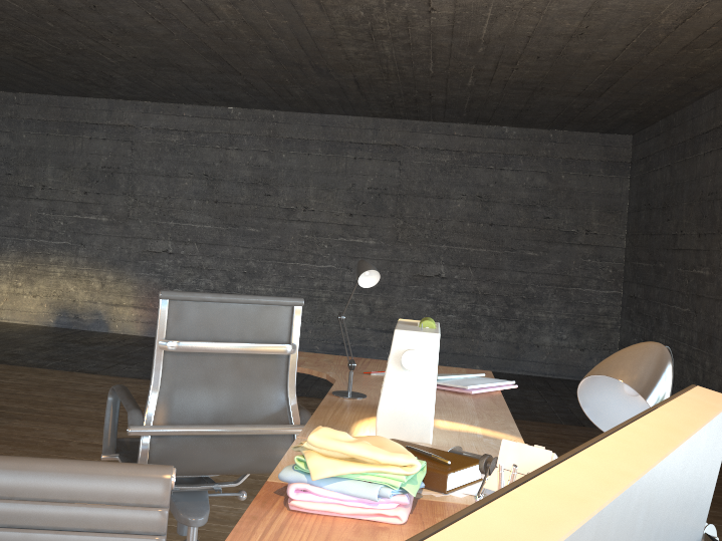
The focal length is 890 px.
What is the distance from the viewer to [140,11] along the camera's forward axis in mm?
5442

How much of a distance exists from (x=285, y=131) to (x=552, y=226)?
3.04 m

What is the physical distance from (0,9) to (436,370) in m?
4.79

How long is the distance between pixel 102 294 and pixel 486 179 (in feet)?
14.4

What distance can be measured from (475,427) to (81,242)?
8.20 m

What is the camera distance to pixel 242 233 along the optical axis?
969 centimetres

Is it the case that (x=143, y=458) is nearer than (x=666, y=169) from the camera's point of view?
Yes

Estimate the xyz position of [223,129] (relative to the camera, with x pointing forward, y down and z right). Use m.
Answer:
(9.66, -1.55, -1.52)

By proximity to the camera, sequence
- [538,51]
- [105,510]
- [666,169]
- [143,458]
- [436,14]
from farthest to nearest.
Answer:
[666,169], [538,51], [436,14], [143,458], [105,510]

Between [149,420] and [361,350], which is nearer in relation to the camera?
[149,420]

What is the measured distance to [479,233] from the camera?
9.48m

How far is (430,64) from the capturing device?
6.42 metres

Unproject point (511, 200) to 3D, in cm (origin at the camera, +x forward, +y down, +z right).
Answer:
(944, -75, 160)

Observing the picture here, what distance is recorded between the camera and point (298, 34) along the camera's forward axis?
5754 millimetres

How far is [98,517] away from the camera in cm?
128

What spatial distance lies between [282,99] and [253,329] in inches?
252

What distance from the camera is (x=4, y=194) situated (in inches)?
389

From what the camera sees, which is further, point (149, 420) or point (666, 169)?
point (666, 169)

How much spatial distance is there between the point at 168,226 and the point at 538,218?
403cm

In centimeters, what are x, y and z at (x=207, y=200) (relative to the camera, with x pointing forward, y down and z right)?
(971, -78, -170)

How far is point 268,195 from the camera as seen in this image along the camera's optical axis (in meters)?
9.65

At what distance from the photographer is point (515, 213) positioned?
9.44 meters

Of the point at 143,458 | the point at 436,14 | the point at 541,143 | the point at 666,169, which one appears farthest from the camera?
the point at 541,143
